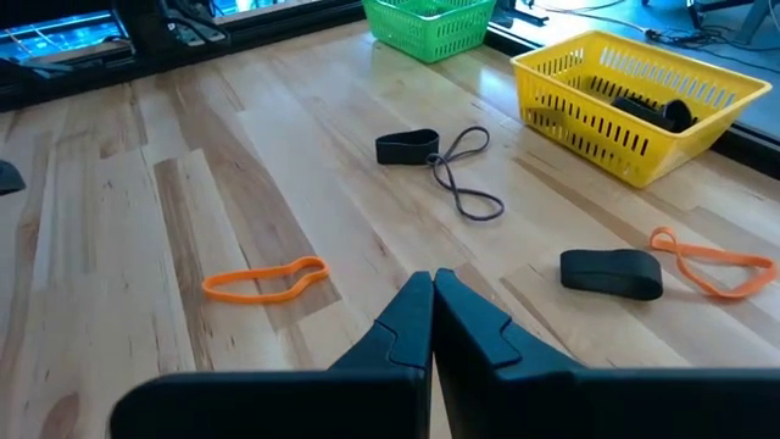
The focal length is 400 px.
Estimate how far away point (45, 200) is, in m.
0.331
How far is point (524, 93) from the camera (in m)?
0.344
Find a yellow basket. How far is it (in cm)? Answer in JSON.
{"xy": [597, 67], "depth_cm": 38.0}
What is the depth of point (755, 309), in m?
0.219
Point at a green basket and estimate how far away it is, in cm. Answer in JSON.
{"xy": [432, 28], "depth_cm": 43.6}
